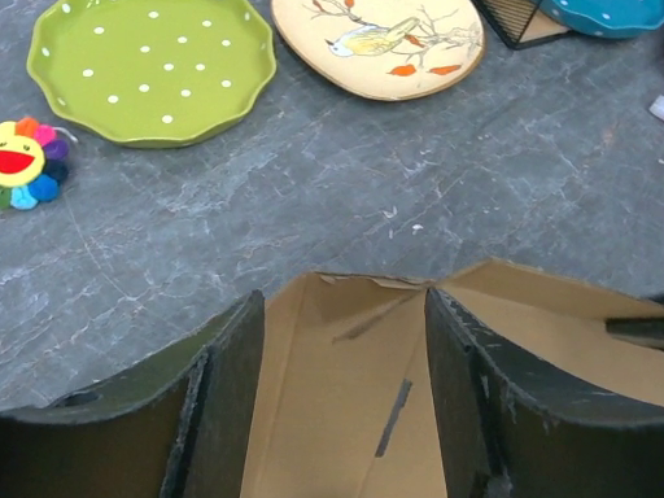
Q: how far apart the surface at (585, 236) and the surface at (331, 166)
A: ~8.8 in
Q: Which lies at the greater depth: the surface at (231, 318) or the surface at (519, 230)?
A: The surface at (519, 230)
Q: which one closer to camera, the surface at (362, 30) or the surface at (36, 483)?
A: The surface at (36, 483)
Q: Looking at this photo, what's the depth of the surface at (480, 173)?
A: ~17.2 in
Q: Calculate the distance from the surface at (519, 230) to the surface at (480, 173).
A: ~2.4 in
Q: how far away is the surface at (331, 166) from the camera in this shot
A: ~16.6 in
